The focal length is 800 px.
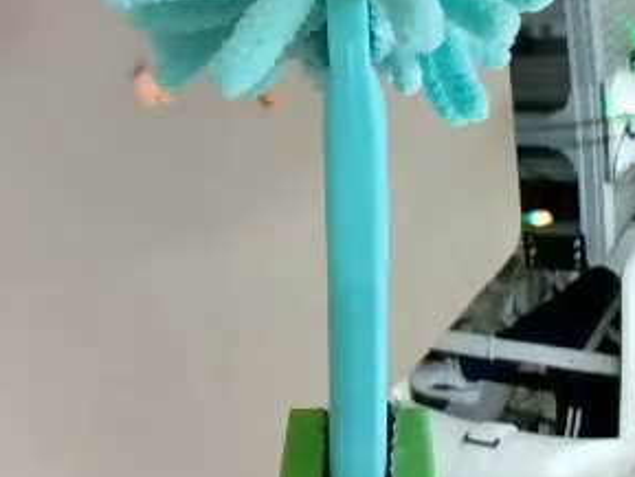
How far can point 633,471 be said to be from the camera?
2.058 feet

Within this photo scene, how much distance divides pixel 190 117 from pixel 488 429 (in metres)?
0.452

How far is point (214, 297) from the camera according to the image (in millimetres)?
423

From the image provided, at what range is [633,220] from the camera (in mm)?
1836

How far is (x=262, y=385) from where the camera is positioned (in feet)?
1.520

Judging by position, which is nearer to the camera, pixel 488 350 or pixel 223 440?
pixel 223 440

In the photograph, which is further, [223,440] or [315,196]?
[315,196]

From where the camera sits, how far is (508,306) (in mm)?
2354

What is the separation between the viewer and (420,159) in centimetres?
59.9

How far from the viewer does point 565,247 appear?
173.3 cm

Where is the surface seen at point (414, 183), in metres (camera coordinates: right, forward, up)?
(0.073, 0.594, 0.041)

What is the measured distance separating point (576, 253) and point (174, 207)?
1.483m

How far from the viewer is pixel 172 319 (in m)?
0.397

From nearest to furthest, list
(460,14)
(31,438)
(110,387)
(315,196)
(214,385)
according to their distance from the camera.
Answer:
(460,14) < (31,438) < (110,387) < (214,385) < (315,196)

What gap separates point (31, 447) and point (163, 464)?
0.088 metres

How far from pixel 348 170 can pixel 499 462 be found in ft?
2.029

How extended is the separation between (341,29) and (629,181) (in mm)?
1798

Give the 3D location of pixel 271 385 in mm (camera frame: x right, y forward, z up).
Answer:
(-28, 471, -88)

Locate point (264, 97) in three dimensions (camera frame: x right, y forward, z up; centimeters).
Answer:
(-2.9, 43.6, 7.8)

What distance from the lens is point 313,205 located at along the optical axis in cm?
48.9

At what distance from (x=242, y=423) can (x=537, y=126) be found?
1.320 metres

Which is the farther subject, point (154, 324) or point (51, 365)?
point (154, 324)

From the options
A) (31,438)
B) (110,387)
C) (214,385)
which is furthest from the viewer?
(214,385)
